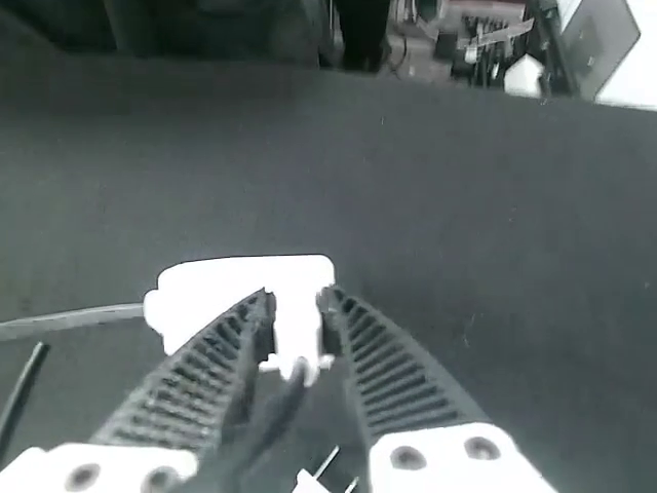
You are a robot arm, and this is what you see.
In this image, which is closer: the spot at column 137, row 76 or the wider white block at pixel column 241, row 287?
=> the wider white block at pixel column 241, row 287
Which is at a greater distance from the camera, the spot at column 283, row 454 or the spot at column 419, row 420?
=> the spot at column 283, row 454
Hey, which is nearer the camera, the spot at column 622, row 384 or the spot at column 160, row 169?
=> the spot at column 622, row 384
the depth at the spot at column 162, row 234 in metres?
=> 0.236 metres
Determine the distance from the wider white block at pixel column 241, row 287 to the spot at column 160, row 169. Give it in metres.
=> 0.143 metres
